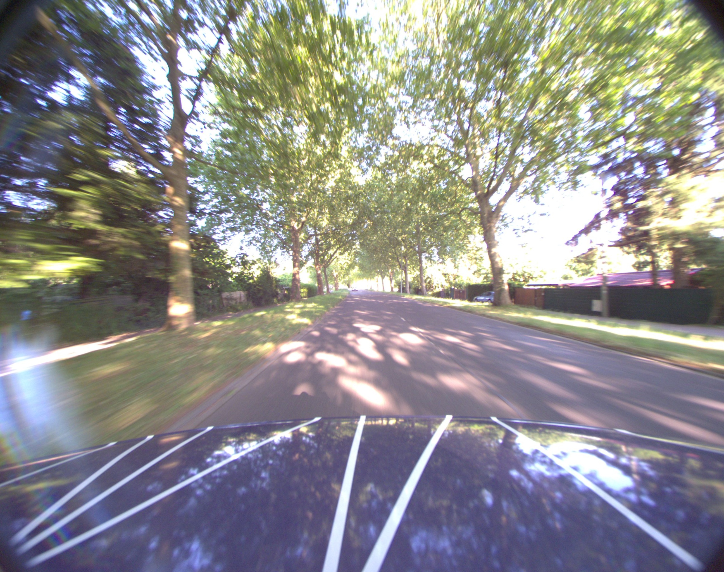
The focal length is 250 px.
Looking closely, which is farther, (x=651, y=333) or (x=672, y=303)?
(x=672, y=303)

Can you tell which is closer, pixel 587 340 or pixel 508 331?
pixel 587 340

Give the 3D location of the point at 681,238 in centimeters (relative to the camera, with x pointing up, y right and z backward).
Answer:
(185, 1179, -942)

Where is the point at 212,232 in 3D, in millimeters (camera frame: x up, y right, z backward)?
(4494, -12154, -20428)

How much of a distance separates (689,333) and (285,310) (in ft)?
57.6

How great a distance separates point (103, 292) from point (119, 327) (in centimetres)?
318

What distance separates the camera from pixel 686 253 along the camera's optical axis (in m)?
10.6

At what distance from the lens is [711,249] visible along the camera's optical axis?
29.8 feet

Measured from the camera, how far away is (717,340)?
7978 millimetres

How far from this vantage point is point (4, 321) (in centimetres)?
741

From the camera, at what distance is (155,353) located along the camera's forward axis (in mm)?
5667

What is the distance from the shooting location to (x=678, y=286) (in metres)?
13.0

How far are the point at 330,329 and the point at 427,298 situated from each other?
1861 cm

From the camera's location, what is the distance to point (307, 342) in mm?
7495

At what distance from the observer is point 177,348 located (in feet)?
19.9

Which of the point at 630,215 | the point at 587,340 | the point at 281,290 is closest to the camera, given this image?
the point at 587,340

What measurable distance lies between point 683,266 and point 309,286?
4816 cm

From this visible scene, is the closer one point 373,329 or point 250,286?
point 373,329

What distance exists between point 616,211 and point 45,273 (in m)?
22.9

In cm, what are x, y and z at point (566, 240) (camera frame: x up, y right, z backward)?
(307, 1293, -1615)

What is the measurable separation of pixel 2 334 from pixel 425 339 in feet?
41.4

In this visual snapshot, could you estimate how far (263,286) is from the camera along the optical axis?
88.9 feet

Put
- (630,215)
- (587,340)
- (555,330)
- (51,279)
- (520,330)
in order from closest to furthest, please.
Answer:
(51,279) < (587,340) < (555,330) < (520,330) < (630,215)
